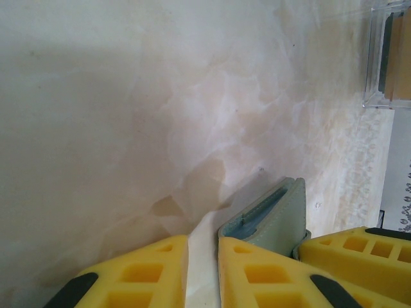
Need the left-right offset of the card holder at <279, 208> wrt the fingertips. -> right: 0.039 m
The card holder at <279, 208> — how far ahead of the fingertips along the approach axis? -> 0.034 m
